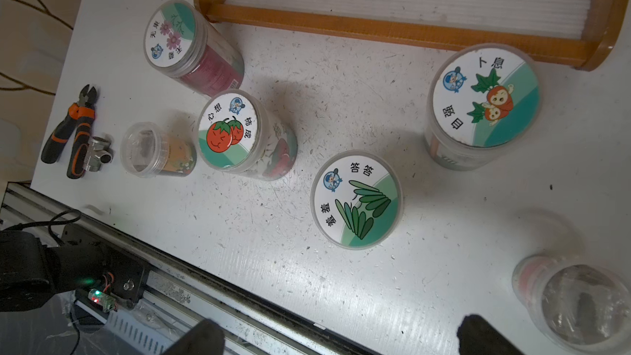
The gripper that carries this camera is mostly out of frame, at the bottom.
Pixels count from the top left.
Distance from the fingertips to the container at <483, 103>: 193 mm.
You point straight at the tomato jar at <248, 143> after moving 91 mm to the left and 20 mm up.
To be level with the tomato jar at <248, 143>, the gripper must still advance 182 mm.
